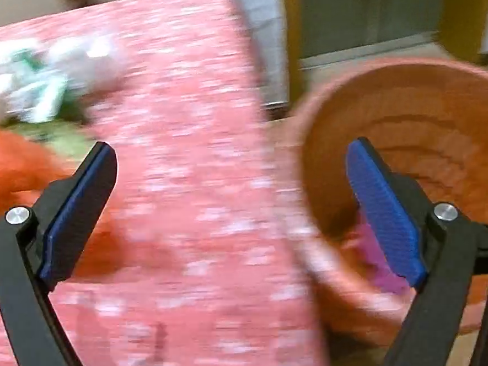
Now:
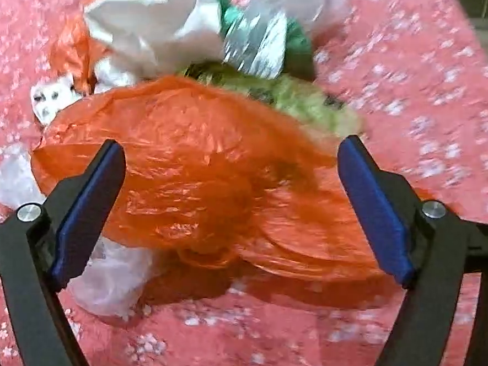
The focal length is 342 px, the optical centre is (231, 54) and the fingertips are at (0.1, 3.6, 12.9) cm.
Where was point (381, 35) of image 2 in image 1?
[158, 83]
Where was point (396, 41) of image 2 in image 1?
[168, 86]
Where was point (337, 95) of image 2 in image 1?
[100, 133]
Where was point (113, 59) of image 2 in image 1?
out of view
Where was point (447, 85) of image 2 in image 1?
[197, 119]
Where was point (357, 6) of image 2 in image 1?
[148, 60]
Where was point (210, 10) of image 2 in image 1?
[4, 78]
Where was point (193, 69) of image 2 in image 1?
[8, 119]
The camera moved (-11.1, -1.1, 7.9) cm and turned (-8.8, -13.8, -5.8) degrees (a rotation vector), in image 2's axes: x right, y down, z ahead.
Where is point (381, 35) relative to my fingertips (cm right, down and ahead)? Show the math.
Same point in image 1: (158, 83)
Lens distortion: too large to triangulate
Depth by eye ~ 24.9 cm
Right of the camera ~ 11.7 cm
Down from the camera ~ -1.5 cm
Offset = (right, down, depth) - fingertips = (11.7, -1.5, 24.9) - (0.1, 3.6, 12.9) = (11.6, -5.1, 12.0) cm
Between the fingers? no
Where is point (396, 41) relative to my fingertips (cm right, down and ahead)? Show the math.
Same point in image 1: (168, 86)
Lens distortion: too large to triangulate
Depth by eye ~ 24.1 cm
Right of the camera ~ 12.7 cm
Down from the camera ~ -1.0 cm
Offset = (right, down, depth) - fingertips = (12.7, -1.0, 24.1) - (0.1, 3.6, 12.9) = (12.6, -4.6, 11.2) cm
Between the fingers? no
